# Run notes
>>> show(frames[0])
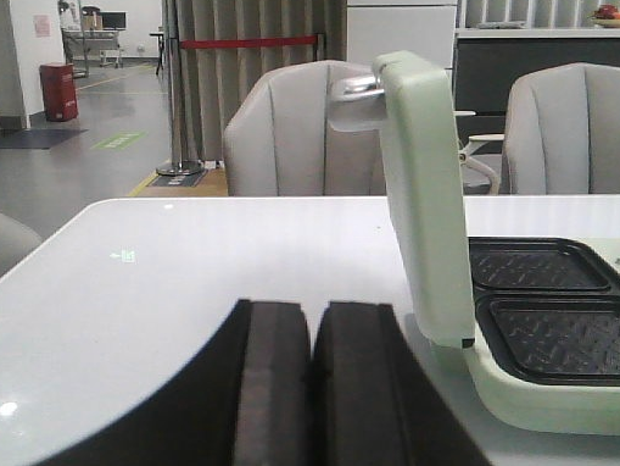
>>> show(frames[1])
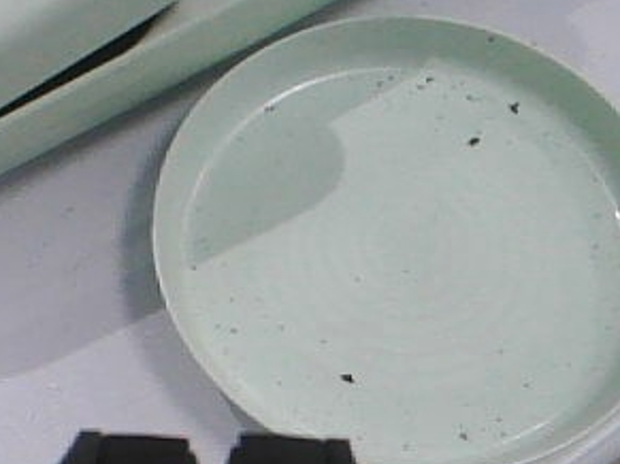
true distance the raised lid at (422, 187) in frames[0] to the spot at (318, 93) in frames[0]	1203 millimeters
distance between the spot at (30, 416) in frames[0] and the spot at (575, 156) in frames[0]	1262 millimeters
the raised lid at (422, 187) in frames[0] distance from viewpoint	318 millimeters
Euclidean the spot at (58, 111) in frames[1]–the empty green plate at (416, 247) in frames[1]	138 millimeters
